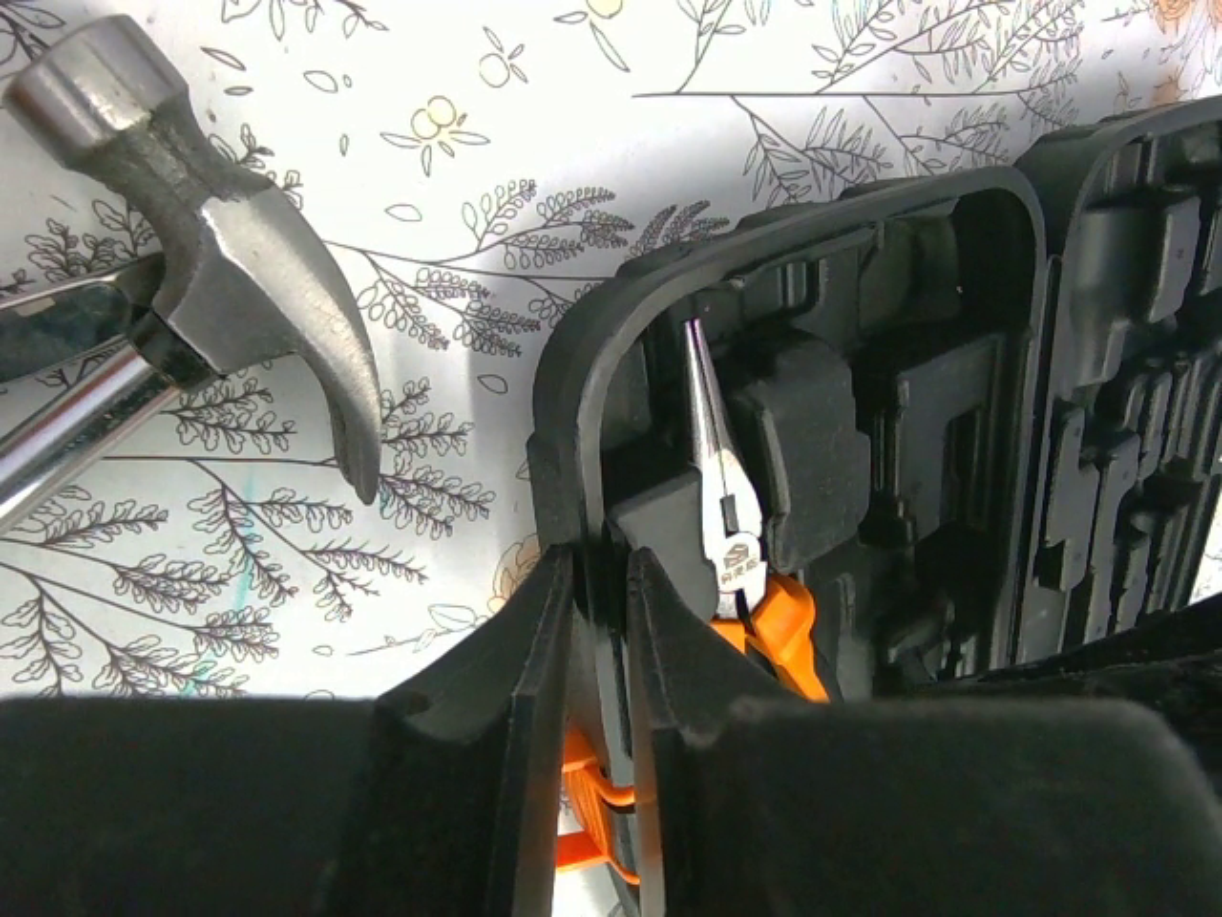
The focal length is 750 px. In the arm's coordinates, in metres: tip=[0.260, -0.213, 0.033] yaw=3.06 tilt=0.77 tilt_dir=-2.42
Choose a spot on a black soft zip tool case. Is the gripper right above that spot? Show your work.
Black soft zip tool case: pixel (969, 362)
Where the gripper would land: (596, 561)
Offset right in the picture ~ 0.112 m
Offset up in the picture ~ 0.029 m
Picture right, in the arm's axes = (cos(yaw), sin(yaw)) = (cos(3.06), sin(3.06)) = (-0.997, 0.082)
Picture up, in the arm's axes = (-sin(yaw), cos(yaw)) = (-0.082, -0.997)
Move = offset right * picture right + offset up * picture up = 0.112 * (-0.997, 0.082) + 0.029 * (-0.082, -0.997) = (-0.114, -0.020) m
New position = tip + move = (0.260, -0.213) + (-0.114, -0.020) = (0.146, -0.233) m
Distance to move = sqrt((-0.114)**2 + (-0.020)**2) = 0.116 m
Lined up (within 0.02 m)? 0.116 >= 0.02, so no
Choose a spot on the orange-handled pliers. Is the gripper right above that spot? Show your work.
Orange-handled pliers: pixel (766, 610)
Where the gripper would land: (596, 561)
Offset right in the picture ~ 0.046 m
Offset up in the picture ~ -0.024 m
Picture right, in the arm's axes = (cos(yaw), sin(yaw)) = (cos(3.06), sin(3.06)) = (-0.997, 0.082)
Picture up, in the arm's axes = (-sin(yaw), cos(yaw)) = (-0.082, -0.997)
Move = offset right * picture right + offset up * picture up = 0.046 * (-0.997, 0.082) + (-0.024) * (-0.082, -0.997) = (-0.044, 0.028) m
New position = tip + move = (0.260, -0.213) + (-0.044, 0.028) = (0.216, -0.185) m
Distance to move = sqrt((-0.044)**2 + 0.028**2) = 0.052 m
Lined up (within 0.02 m)? 0.052 >= 0.02, so no
